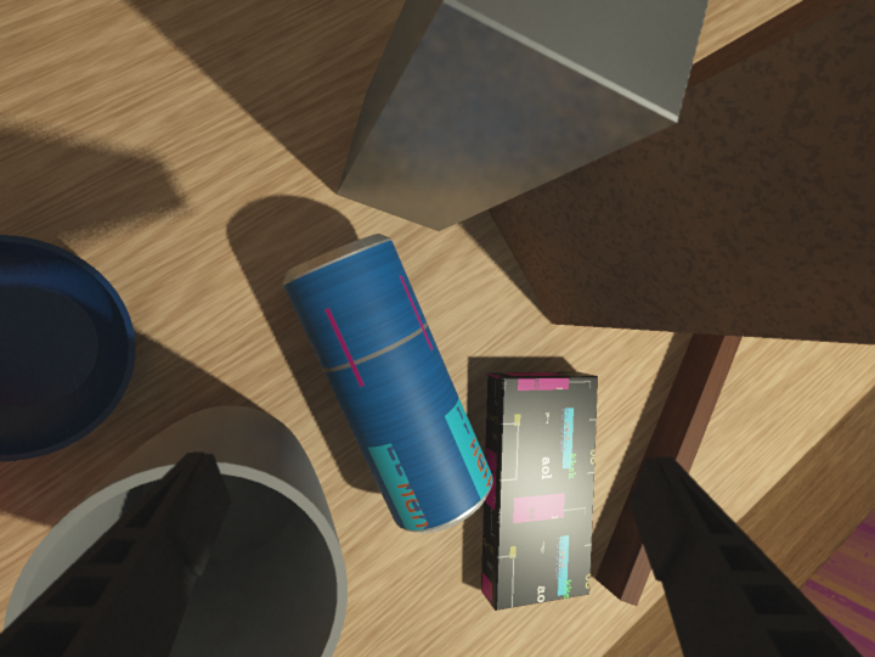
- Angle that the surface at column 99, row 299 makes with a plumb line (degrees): 47
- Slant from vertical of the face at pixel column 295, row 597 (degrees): 2
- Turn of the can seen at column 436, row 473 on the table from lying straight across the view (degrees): 66
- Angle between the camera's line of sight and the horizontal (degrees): 72
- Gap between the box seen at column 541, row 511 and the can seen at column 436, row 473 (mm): 10
